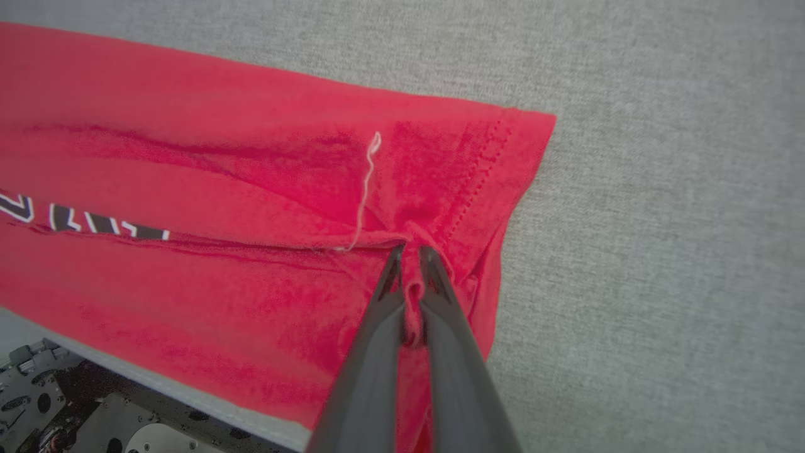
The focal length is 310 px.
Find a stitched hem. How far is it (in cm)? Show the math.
Position in the image: (484, 170)
Edges: (470, 184), (516, 205)
Size in pixels = √((516 − 470)² + (205 − 184)²) = 51 px
Physical size ≈ 1.8 cm
Depth = focal length × physical size / size in pixels = 310 × 1.8 / 51 = 10.9 cm
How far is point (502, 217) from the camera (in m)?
0.107
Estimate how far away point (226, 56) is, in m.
0.138
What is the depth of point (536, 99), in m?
0.116
